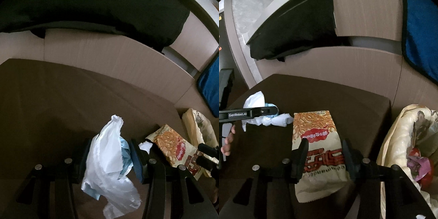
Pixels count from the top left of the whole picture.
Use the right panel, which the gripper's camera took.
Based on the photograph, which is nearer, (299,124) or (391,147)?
(391,147)

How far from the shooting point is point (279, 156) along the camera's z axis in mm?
154

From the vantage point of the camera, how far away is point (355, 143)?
0.520 feet

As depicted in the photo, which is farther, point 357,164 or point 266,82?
point 266,82

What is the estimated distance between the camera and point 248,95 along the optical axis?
37.0 cm

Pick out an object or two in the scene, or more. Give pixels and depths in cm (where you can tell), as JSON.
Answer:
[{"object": "blue cloth", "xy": [430, 42]}, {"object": "snack packet", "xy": [316, 134], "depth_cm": 15.1}, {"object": "black cloth", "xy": [296, 33], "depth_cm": 23.6}]

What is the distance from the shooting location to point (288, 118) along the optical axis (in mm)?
204

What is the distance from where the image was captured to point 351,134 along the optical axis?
17.1 centimetres

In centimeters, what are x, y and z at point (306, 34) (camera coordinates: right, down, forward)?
(-5.8, -20.6, 22.5)

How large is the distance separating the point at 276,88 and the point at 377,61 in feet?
1.107

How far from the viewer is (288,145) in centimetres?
17.0

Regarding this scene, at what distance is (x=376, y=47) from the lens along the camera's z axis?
18.1 cm

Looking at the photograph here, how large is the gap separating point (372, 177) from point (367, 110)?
0.537 ft

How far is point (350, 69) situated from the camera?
25.0cm

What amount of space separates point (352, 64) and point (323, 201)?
0.281 meters

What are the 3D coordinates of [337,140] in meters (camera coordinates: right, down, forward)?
(0.014, 0.046, 0.148)

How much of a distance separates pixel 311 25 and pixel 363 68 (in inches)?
6.78

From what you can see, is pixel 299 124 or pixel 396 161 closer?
pixel 396 161
